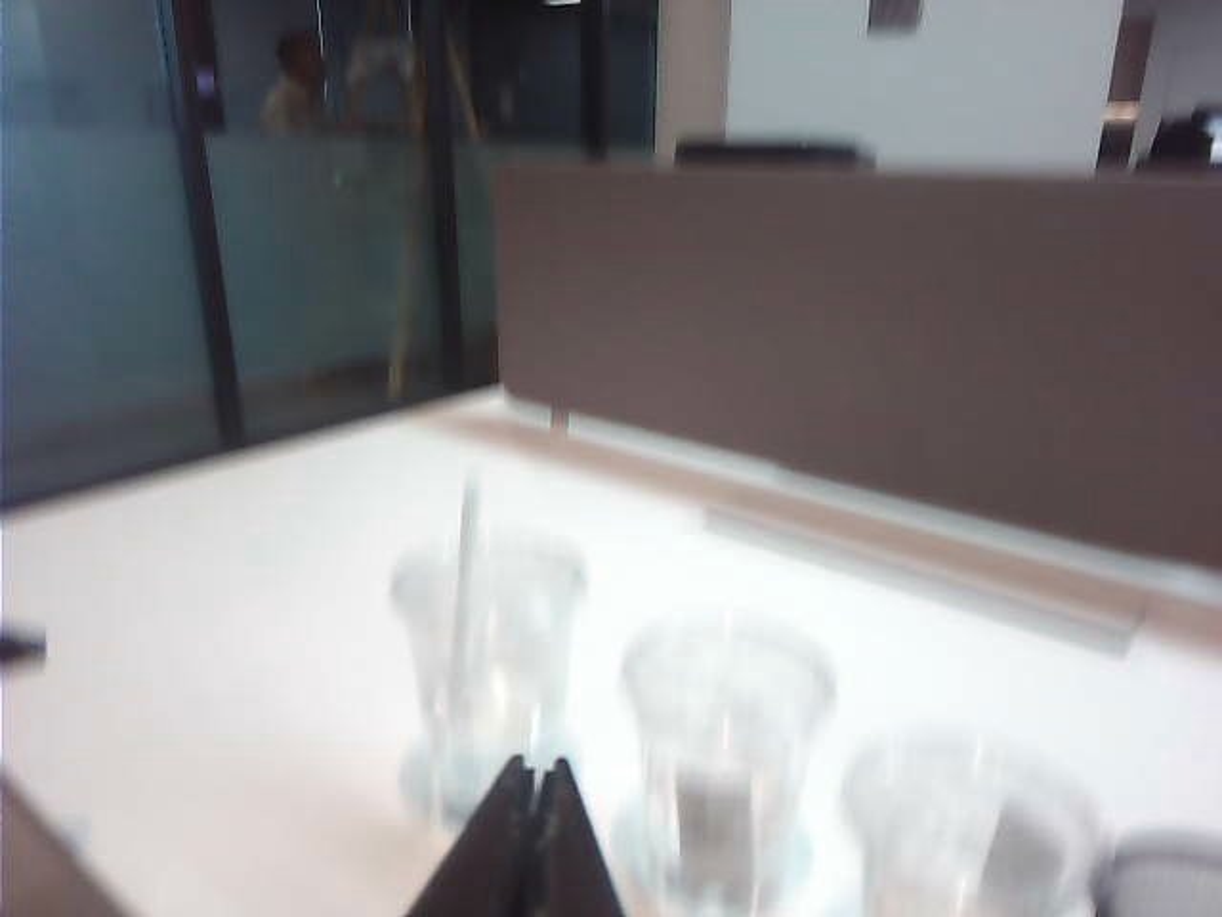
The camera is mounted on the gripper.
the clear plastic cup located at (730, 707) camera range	37 cm
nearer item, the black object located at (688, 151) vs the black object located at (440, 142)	the black object located at (688, 151)
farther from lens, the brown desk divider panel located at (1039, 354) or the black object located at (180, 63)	the black object
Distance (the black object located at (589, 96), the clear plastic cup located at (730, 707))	465 cm
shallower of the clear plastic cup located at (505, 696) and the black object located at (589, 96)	the clear plastic cup
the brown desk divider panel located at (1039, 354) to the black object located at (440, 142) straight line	390 cm
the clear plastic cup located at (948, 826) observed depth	32 cm
